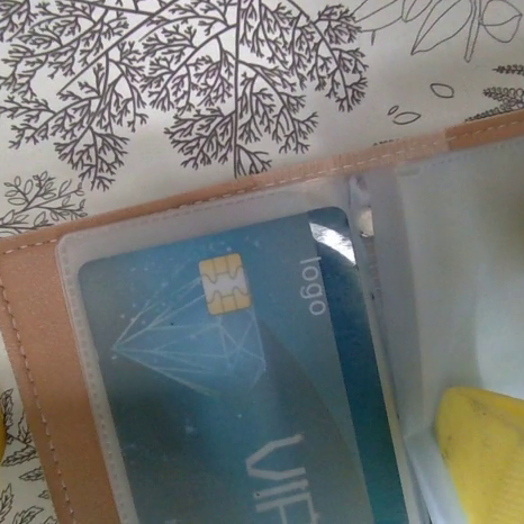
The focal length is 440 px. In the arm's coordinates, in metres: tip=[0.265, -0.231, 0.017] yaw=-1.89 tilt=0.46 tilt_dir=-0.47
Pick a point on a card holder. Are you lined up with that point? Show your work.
Card holder: at (29, 270)
Where the gripper would land: (218, 415)
Error right in the image ≈ -0.038 m
Error up in the image ≈ 0.032 m
Image right, in the arm's axes = (cos(yaw), sin(yaw)) = (cos(-1.89), sin(-1.89)) = (-0.314, -0.949)
Image up, in the arm's axes = (-sin(yaw), cos(yaw)) = (0.949, -0.314)
Move = error right × image right + error up × image up = -0.038 × (-0.314, -0.949) + 0.032 × (0.949, -0.314) = (0.042, 0.026) m
Goal = tip + move = (0.265, -0.231) + (0.042, 0.026) = (0.307, -0.205) m
Length of the move = √(0.042² + 0.026²) = 0.049 m
Lined up (within 0.02 m)? 0.049 ≥ 0.02, so no
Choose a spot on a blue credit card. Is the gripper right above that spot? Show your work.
Blue credit card: at (232, 335)
Where the gripper would land: (218, 415)
Error right in the image ≈ 0.002 m
Error up in the image ≈ 0.019 m
Image right, in the arm's axes = (cos(yaw), sin(yaw)) = (cos(-1.89), sin(-1.89)) = (-0.314, -0.949)
Image up, in the arm's axes = (-sin(yaw), cos(yaw)) = (0.949, -0.314)
Move = error right × image right + error up × image up = 0.002 × (-0.314, -0.949) + 0.019 × (0.949, -0.314) = (0.017, -0.008) m
Goal = tip + move = (0.265, -0.231) + (0.017, -0.008) = (0.282, -0.239) m
Length of the move = √(0.017² + (-0.008)²) = 0.019 m
Lined up (within 0.02 m)? 0.019 < 0.02, so yes
